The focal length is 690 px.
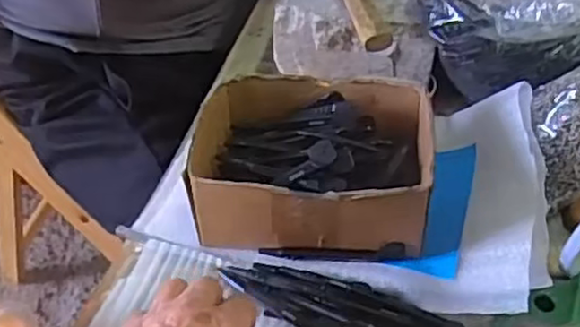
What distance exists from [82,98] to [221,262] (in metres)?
0.35

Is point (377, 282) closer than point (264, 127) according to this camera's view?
Yes

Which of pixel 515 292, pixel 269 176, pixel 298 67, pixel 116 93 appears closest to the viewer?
pixel 515 292

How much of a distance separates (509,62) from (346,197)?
0.20 metres

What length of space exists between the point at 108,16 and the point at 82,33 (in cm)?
3.1

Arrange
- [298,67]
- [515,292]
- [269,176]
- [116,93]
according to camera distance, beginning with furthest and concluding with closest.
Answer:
[116,93]
[298,67]
[269,176]
[515,292]

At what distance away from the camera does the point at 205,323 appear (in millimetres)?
365

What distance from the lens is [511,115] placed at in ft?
1.67

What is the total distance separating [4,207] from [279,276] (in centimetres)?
62.0

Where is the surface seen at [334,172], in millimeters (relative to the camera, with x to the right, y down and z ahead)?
(32, 6, 482)

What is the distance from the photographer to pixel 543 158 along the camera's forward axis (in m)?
0.49

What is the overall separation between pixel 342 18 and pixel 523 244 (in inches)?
9.47

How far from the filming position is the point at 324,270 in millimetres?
471

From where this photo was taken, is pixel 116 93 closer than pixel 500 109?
No

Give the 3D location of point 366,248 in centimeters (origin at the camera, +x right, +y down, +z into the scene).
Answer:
(5.2, 5.8, 47.0)

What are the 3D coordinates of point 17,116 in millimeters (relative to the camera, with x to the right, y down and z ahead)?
(-296, -52, 784)

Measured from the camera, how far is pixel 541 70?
54.1cm

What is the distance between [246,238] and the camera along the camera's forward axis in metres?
0.48

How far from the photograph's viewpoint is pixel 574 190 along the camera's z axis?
0.50m

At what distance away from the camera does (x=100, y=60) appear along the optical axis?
0.73m

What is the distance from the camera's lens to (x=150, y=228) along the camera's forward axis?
19.90 inches

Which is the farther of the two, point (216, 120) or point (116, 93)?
point (116, 93)

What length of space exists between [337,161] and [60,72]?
393 millimetres
